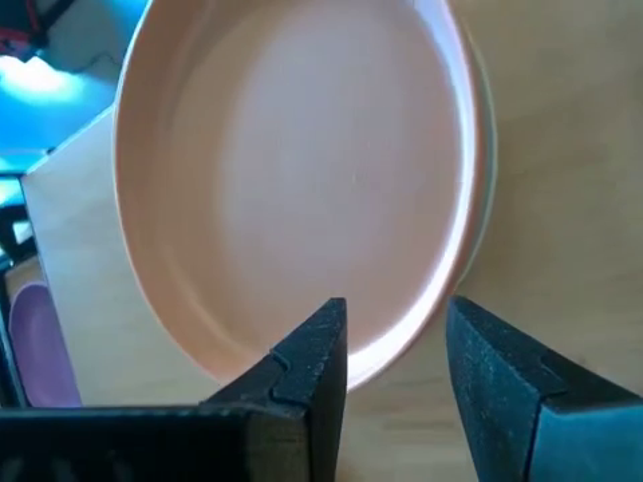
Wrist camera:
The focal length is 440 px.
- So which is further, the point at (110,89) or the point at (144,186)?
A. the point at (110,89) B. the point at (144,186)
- A.
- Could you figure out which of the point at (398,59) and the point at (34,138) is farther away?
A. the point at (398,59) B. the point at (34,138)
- B.
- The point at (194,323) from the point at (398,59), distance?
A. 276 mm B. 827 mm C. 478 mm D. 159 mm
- D.
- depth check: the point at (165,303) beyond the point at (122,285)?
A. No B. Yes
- A.
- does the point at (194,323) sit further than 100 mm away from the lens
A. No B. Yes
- B.
